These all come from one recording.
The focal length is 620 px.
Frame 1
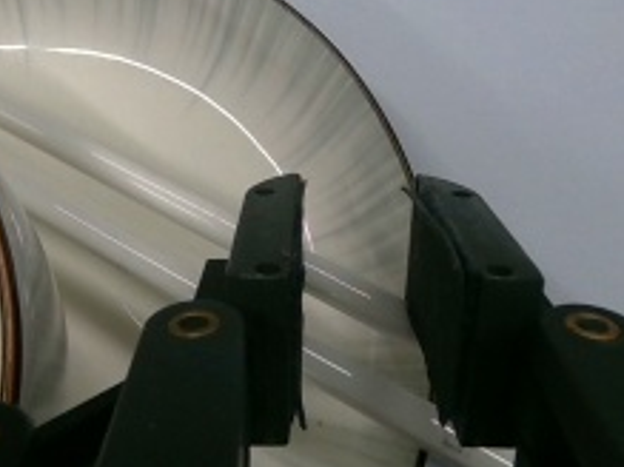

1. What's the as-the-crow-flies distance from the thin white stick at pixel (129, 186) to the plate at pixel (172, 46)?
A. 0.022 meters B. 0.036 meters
B.
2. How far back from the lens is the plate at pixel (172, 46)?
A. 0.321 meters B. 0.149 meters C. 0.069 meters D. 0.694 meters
B.
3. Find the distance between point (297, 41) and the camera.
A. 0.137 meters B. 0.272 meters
A.
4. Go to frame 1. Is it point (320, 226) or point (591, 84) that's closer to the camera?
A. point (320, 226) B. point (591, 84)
A.
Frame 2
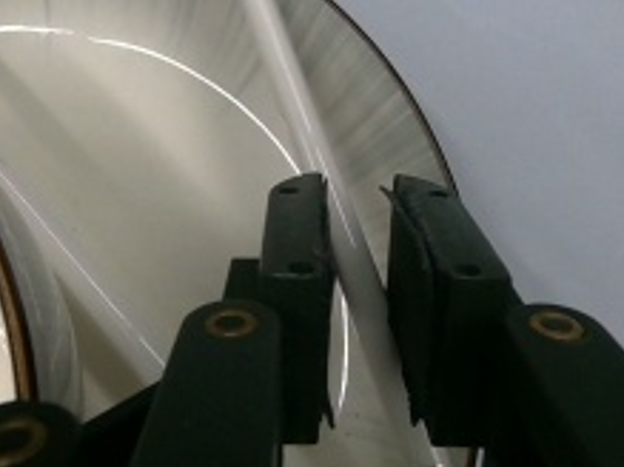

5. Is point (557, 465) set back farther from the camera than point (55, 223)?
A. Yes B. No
B.
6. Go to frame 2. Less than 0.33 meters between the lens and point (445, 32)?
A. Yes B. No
A.
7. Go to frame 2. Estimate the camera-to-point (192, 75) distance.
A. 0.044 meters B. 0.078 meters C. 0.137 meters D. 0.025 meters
C.
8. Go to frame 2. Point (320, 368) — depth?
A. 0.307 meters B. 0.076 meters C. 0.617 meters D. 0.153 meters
B.
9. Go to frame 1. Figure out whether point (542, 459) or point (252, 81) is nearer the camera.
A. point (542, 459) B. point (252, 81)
A.
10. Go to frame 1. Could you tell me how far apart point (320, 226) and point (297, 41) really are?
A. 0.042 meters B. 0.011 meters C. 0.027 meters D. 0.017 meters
A.
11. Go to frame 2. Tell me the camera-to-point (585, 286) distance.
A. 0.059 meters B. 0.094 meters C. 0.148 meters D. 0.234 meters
C.
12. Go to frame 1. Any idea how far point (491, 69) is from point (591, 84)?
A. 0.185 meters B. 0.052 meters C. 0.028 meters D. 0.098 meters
C.
